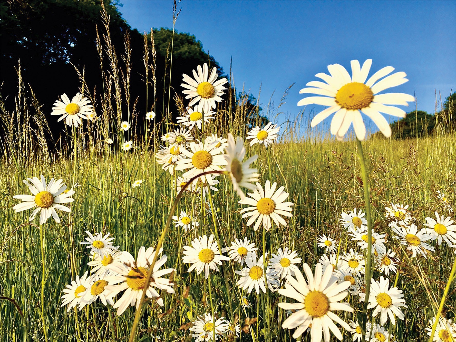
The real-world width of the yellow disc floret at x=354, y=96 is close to 18 millimetres.
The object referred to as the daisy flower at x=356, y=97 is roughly 55 millimetres long.
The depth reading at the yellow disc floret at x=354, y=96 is 150 millimetres.
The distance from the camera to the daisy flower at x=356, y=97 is 150 millimetres.
